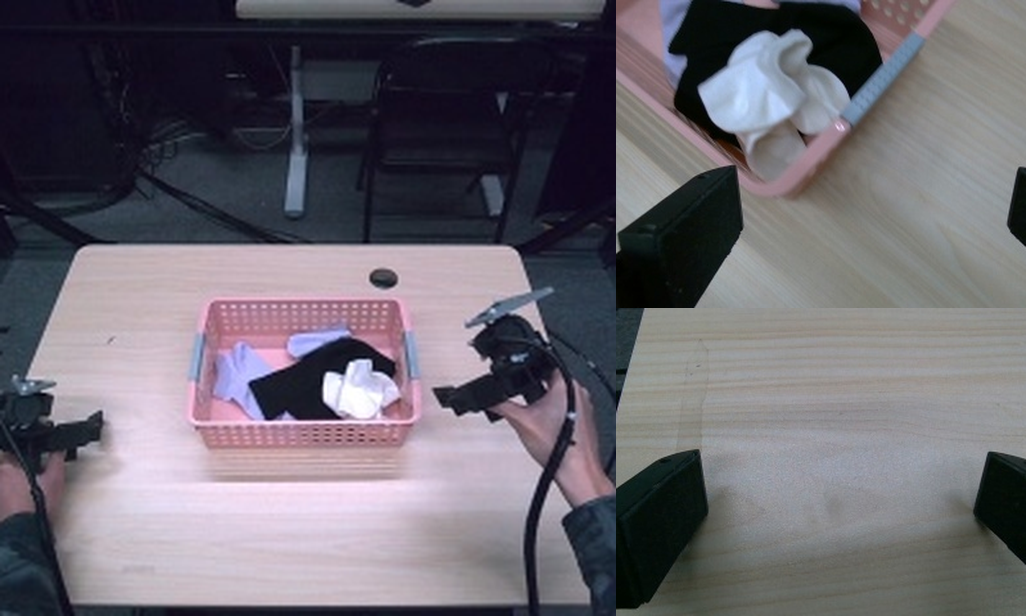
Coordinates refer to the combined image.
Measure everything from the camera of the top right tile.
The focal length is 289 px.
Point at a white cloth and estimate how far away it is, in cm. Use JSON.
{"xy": [768, 93], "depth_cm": 20.3}
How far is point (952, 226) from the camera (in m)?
0.23
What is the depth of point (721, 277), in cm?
22.0
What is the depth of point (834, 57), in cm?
26.7
